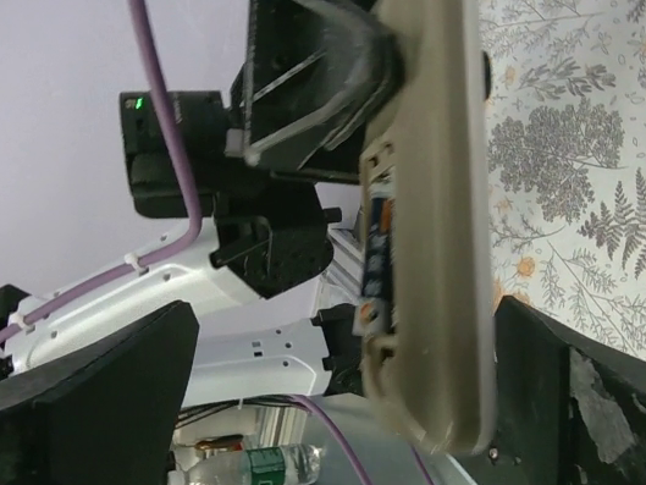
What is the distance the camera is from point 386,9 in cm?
14.6

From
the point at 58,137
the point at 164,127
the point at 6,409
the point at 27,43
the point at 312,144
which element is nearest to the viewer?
the point at 6,409

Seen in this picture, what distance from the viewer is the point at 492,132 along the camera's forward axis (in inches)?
20.99

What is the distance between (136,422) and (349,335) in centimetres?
41.5

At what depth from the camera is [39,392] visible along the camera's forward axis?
0.084 meters

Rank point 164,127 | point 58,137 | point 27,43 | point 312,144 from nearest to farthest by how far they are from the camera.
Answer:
point 312,144 < point 164,127 < point 27,43 < point 58,137

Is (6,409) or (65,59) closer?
(6,409)

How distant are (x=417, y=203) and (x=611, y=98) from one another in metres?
0.366

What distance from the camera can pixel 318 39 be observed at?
0.568ft

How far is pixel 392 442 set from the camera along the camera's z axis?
65.3 centimetres

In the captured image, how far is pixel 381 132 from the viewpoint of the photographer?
14.9 cm

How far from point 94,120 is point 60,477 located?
66.1 centimetres

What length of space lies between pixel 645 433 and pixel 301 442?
0.887 metres

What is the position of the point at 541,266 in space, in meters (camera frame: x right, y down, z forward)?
(0.197, 0.022, 0.466)

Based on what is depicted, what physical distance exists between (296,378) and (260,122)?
346mm

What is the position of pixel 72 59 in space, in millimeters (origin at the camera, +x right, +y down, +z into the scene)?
(-295, -216, 635)

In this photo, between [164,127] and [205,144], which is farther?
[205,144]

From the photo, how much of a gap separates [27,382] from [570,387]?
96mm

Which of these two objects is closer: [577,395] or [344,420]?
[577,395]

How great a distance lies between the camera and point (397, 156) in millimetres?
138

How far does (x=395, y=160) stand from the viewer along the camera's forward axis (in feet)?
0.457

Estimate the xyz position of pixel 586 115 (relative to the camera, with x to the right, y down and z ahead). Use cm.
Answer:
(22.2, -10.7, 43.3)

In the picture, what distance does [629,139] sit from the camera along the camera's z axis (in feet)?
1.302
